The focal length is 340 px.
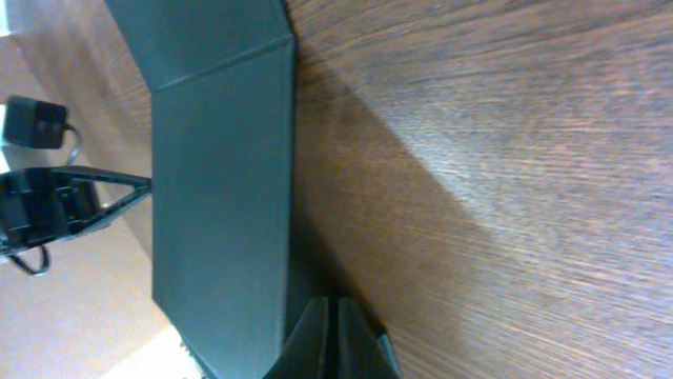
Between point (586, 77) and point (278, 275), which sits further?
point (278, 275)

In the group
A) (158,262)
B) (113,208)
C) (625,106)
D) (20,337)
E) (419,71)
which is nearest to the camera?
(625,106)

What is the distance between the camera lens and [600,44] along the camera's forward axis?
2.95 inches

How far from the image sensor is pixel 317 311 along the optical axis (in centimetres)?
8.2

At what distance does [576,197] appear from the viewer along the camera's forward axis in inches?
3.69

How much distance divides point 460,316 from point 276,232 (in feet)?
0.295

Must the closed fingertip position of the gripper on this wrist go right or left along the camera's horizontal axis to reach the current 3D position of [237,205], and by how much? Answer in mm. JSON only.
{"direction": "left", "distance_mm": 49}

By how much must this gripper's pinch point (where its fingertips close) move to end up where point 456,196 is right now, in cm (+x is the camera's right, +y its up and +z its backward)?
(4.4, 3.2, -2.7)

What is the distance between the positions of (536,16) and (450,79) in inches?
1.06

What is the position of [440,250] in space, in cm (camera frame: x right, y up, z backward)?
(4.4, -2.5, -14.1)

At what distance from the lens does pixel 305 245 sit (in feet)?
0.733

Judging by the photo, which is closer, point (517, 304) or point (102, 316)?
point (517, 304)

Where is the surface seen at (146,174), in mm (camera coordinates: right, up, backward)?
(-258, 19, -469)

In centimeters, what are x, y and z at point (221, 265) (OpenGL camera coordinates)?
(-6.2, -4.3, -19.0)

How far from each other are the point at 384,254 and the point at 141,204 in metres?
0.568

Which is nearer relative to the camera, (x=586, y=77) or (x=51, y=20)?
(x=586, y=77)

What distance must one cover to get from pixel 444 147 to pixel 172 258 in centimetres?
21.7

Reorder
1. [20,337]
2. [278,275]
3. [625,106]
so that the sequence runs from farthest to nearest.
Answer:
[20,337] → [278,275] → [625,106]

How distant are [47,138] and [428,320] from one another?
36.3 cm

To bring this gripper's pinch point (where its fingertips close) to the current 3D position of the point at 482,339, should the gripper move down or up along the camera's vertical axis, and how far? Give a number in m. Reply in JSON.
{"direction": "down", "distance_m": 0.031}

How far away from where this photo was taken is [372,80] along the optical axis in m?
0.123

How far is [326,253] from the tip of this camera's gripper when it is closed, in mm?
114

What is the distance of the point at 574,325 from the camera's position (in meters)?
0.113

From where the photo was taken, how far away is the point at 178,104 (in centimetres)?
23.5

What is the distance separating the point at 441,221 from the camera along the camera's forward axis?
0.436 feet

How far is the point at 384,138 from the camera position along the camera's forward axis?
0.133 m

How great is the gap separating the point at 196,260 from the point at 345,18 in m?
0.171
